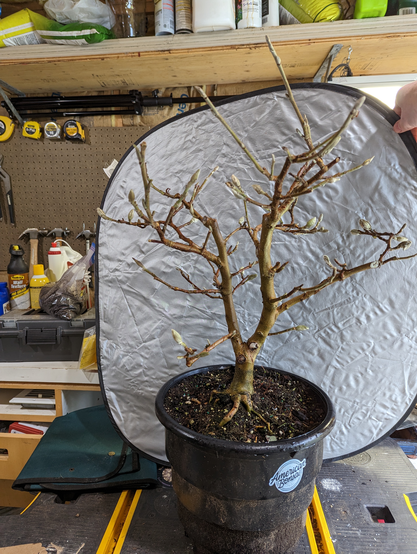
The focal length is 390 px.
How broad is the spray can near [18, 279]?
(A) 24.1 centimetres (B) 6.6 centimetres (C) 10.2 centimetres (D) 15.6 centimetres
B

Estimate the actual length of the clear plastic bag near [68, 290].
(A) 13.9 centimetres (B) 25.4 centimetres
B

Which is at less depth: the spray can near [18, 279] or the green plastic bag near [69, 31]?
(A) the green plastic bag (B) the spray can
A

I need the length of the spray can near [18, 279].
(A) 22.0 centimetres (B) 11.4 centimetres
A

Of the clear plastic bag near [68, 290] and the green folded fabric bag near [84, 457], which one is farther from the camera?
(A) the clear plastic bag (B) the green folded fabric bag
A

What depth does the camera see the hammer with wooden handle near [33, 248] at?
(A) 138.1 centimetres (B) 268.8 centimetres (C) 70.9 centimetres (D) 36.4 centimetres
A

